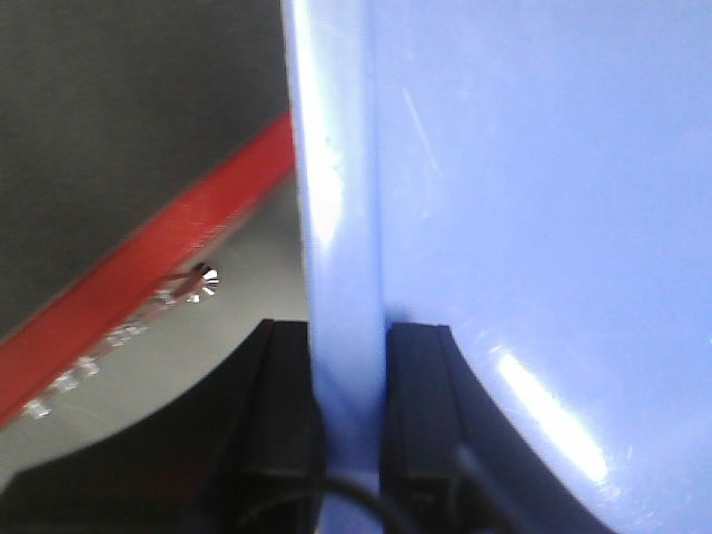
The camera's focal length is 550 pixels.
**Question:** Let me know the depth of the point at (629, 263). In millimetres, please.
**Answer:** Around 145 millimetres.

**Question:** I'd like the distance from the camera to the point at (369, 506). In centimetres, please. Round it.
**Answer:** Depth: 8 centimetres.

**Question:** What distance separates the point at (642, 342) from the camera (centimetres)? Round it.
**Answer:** It's 15 centimetres away.

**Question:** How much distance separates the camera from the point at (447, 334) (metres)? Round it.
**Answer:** I'd say 0.11 metres.

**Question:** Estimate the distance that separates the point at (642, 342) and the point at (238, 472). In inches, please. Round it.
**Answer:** They're about 5 inches apart.

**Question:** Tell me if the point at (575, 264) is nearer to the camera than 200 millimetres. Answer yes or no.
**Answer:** yes

